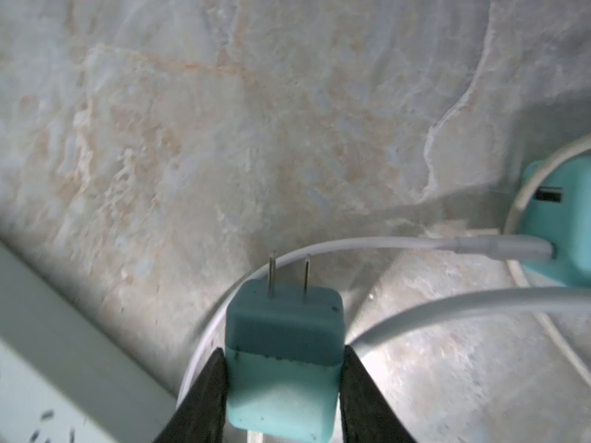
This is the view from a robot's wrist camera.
The straight-line distance between the prongs seen at x=271, y=276 and the surface at x=222, y=352 is 31 millimetres.
The straight-line distance between the teal wall adapter seen at x=284, y=329 and the surface at x=36, y=121 is 147 millimetres.
The straight-line distance between the surface at x=1, y=181 and the surface at x=392, y=157 is 190 millimetres.
The straight-line distance between the surface at x=438, y=150 and the surface at x=494, y=370 is 96 millimetres.
Of the surface at x=354, y=68 and the teal wall adapter seen at x=284, y=329, the one nearer the lens is the teal wall adapter seen at x=284, y=329.
Along the camera's viewing axis, the prongs seen at x=271, y=276 is 95 millimetres out.
